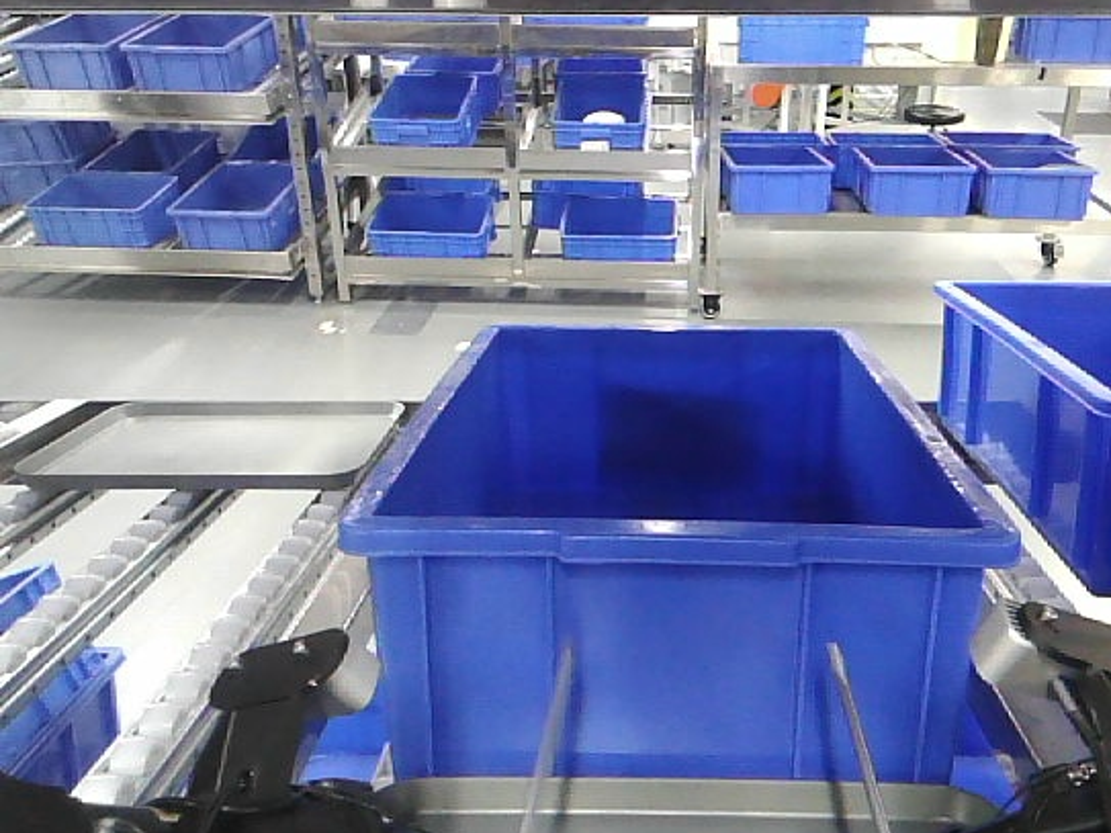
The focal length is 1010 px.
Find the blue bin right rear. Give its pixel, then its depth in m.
(1038, 408), 0.904 m
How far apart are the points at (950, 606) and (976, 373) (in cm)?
58.6
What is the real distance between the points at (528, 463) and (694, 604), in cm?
47.5
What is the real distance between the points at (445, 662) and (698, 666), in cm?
13.9
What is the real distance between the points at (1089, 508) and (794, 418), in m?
0.278
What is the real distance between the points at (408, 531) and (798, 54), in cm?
308.7
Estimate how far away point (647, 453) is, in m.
0.988
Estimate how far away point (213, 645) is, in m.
0.743
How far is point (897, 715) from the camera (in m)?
0.560
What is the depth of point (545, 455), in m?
0.988
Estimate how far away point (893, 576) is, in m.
0.529
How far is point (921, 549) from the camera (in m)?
0.510
